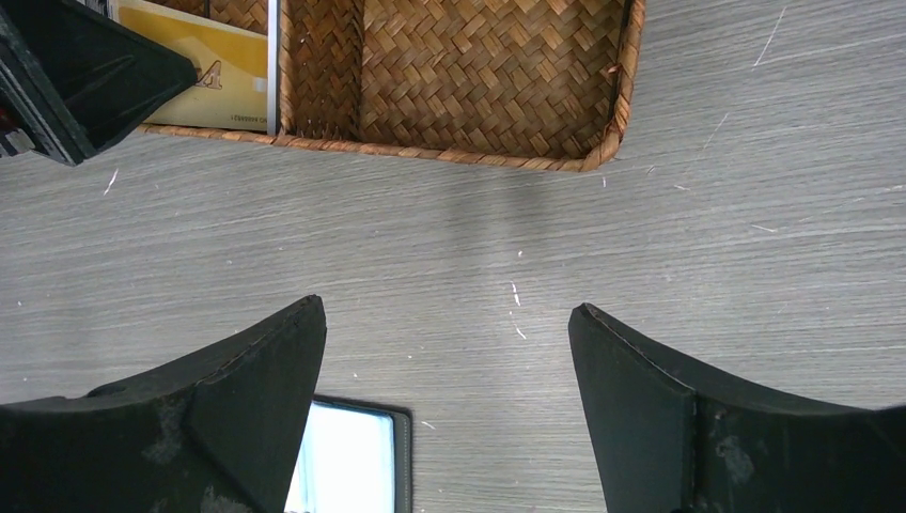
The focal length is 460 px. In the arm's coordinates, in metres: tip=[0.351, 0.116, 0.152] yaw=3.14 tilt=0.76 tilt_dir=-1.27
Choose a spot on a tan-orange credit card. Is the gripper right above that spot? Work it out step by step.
Tan-orange credit card: pixel (224, 104)
Spot straight below the gripper: (512, 250)
Offset right in the image ≈ -0.150 m
Offset up in the image ≈ 0.083 m
Image right, in the arm's axes = (cos(yaw), sin(yaw)) = (cos(3.14), sin(3.14)) = (-1.000, 0.002)
Image up, in the arm's axes = (-sin(yaw), cos(yaw)) = (-0.002, -1.000)
Move = offset right × image right + offset up × image up = -0.150 × (-1.000, 0.002) + 0.083 × (-0.002, -1.000) = (0.150, -0.083) m
Goal = tip + move = (0.351, 0.116) + (0.150, -0.083) = (0.501, 0.033) m
Distance to move = √(0.150² + (-0.083)²) = 0.171 m
Lined up (within 0.02 m)? 0.171 ≥ 0.02, so no
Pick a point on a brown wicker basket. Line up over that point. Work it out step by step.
Brown wicker basket: pixel (457, 80)
Spot straight below the gripper: (512, 250)
Offset right in the image ≈ -0.033 m
Offset up in the image ≈ 0.099 m
Image right, in the arm's axes = (cos(yaw), sin(yaw)) = (cos(3.14), sin(3.14)) = (-1.000, 0.002)
Image up, in the arm's axes = (-sin(yaw), cos(yaw)) = (-0.002, -1.000)
Move = offset right × image right + offset up × image up = -0.033 × (-1.000, 0.002) + 0.099 × (-0.002, -1.000) = (0.033, -0.099) m
Goal = tip + move = (0.351, 0.116) + (0.033, -0.099) = (0.384, 0.017) m
Distance to move = √(0.033² + (-0.099)²) = 0.104 m
Already lined up (within 0.02 m)? 0.104 ≥ 0.02, so no
